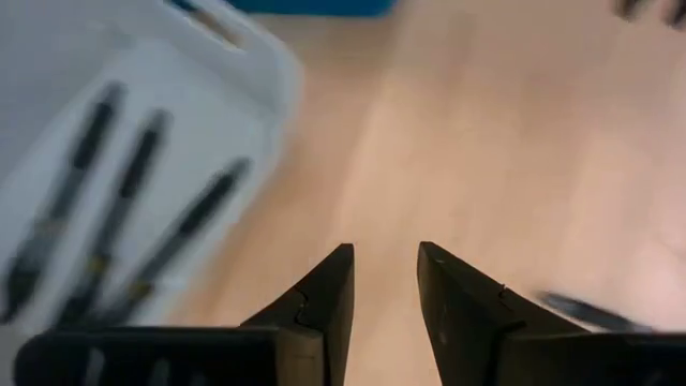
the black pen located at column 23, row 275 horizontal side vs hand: Left
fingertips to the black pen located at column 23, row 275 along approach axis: 0.064 m
